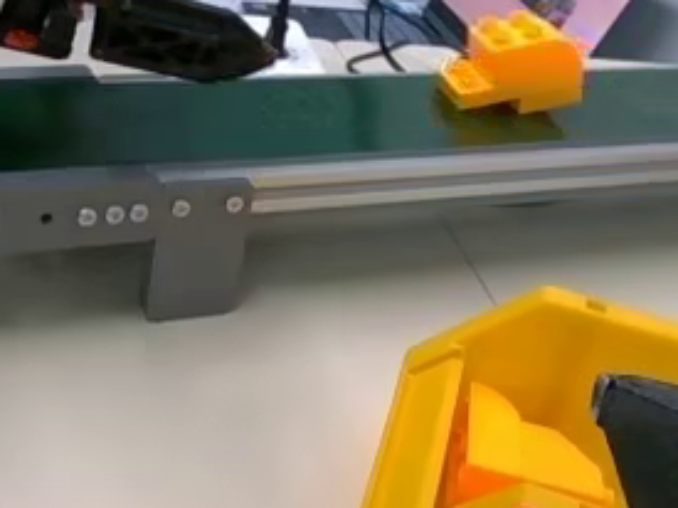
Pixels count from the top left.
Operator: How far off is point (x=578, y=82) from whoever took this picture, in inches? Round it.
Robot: 20 in
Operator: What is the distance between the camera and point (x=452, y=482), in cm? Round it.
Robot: 32 cm
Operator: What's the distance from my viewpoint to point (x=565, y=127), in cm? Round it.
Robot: 51 cm
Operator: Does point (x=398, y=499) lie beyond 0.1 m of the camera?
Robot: yes
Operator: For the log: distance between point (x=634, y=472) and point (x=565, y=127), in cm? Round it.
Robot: 43 cm
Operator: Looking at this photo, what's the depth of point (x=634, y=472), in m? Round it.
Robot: 0.10 m
